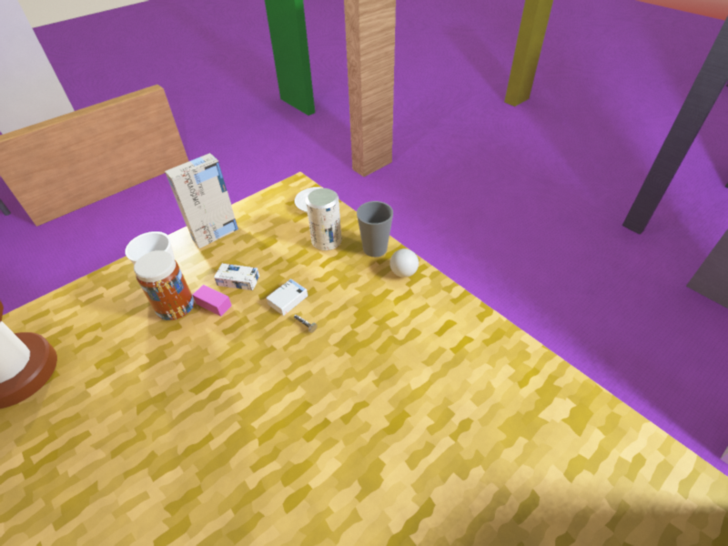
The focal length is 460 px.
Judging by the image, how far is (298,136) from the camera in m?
2.605

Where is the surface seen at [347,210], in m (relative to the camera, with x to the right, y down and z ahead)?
(-0.040, -0.148, 1.082)

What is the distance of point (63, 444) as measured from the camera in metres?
0.705

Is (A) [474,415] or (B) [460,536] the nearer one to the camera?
(B) [460,536]

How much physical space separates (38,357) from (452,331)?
2.351 ft

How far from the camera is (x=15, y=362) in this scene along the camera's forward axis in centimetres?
74.6

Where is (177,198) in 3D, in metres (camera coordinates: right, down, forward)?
(-0.374, -0.149, 0.919)

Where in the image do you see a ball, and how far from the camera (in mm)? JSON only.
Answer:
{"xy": [404, 263], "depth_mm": 889}

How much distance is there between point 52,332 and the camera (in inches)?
33.63

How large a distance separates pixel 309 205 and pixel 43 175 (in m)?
1.732

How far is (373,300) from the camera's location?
889 millimetres

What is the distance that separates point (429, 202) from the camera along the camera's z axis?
7.096ft

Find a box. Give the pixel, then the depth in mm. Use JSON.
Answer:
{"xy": [203, 199], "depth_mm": 940}

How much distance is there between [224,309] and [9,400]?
0.361 meters

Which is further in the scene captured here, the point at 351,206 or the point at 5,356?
the point at 351,206

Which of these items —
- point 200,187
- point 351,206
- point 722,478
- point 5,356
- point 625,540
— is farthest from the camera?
point 351,206

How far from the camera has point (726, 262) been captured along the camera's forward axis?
1.606 m

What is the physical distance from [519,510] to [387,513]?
181 millimetres

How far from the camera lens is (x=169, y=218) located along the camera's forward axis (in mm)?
2126

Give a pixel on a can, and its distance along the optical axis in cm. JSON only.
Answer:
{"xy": [324, 218], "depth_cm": 92.0}
